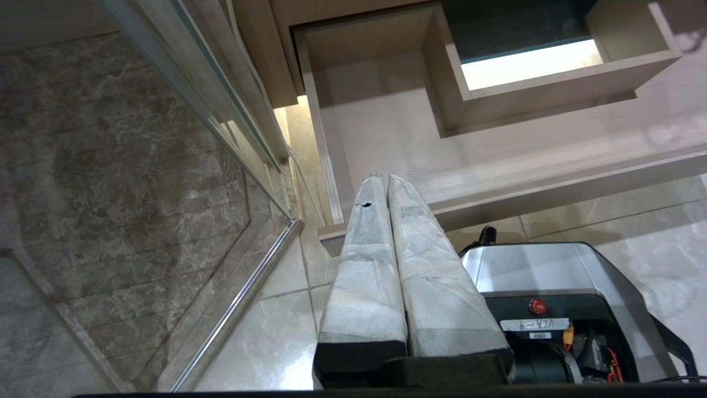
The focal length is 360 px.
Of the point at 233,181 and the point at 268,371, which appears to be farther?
the point at 233,181

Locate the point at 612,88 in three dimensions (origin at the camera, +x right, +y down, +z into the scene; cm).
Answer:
(52.9, -24.2, 71.4)

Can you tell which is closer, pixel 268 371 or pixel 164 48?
pixel 164 48

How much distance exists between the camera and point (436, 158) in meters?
0.709

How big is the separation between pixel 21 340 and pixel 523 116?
3.969 feet

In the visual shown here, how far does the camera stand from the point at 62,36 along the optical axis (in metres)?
1.019

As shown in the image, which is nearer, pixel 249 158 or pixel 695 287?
pixel 249 158

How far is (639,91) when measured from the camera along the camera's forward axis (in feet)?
2.509

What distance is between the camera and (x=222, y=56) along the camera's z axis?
503 mm

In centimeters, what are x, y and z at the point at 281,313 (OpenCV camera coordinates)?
(-16.7, 25.1, 85.7)

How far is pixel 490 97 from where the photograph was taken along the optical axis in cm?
62.3

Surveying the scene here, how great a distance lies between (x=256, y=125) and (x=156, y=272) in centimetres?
45.4

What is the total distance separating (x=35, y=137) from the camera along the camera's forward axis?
957mm

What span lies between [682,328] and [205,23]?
1222 millimetres

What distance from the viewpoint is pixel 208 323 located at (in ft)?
2.695

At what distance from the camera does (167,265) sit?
859 millimetres

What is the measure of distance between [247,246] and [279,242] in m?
0.080

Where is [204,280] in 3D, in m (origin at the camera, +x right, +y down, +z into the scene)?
(-0.349, 0.172, 0.850)

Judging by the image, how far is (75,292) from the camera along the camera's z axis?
845mm

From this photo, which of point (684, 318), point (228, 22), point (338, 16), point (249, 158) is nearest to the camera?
point (228, 22)

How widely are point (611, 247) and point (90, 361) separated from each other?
1.300 metres

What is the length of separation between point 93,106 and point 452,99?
954mm

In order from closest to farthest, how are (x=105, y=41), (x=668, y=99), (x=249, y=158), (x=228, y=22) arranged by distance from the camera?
1. (x=228, y=22)
2. (x=249, y=158)
3. (x=668, y=99)
4. (x=105, y=41)
